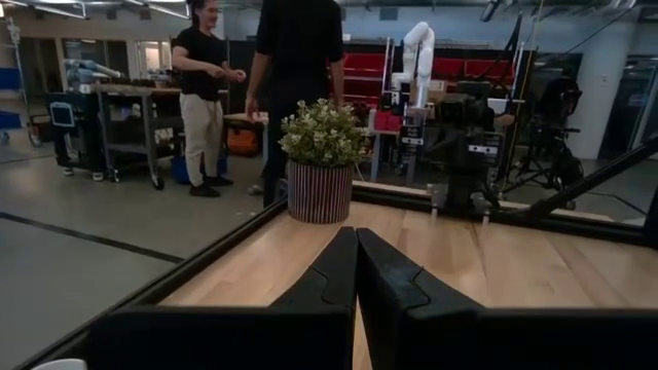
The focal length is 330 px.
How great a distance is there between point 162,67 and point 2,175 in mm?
2291

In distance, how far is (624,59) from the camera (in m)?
4.197

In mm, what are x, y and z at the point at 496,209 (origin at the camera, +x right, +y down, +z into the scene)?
(368, 47, 742)

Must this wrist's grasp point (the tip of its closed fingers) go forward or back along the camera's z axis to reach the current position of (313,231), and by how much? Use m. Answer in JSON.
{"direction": "forward", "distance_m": 0.492}

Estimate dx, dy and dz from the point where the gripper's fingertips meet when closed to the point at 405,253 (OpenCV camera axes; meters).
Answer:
(0.113, 0.089, 0.442)

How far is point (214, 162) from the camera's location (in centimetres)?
329.4

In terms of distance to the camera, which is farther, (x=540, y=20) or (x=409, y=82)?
(x=540, y=20)

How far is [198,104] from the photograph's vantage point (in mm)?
2903

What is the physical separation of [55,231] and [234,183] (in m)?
1.669

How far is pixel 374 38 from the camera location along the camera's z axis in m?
4.578

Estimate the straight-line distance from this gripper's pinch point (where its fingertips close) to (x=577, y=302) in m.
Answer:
0.491

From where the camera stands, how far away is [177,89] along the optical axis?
342.4cm

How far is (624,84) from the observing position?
427.1 centimetres

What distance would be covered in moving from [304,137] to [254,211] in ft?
8.016

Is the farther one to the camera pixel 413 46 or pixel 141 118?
pixel 141 118

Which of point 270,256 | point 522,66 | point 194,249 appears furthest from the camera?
point 522,66

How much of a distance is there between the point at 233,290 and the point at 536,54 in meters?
4.714

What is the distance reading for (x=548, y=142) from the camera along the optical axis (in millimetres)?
3356

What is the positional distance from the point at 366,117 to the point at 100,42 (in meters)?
4.103

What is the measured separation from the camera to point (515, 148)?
388.3 centimetres

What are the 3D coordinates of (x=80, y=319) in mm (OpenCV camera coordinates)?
(-1160, 606, 1523)

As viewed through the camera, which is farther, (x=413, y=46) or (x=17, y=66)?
(x=17, y=66)

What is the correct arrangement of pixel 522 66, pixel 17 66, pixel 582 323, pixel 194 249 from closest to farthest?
pixel 582 323 → pixel 194 249 → pixel 522 66 → pixel 17 66

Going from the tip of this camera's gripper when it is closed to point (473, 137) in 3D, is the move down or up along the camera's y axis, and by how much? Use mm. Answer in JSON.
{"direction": "up", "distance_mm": 104}

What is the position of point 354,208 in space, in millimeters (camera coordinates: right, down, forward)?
(51, 45, 750)

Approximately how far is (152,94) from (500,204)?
3.504 m

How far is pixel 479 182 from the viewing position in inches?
28.45
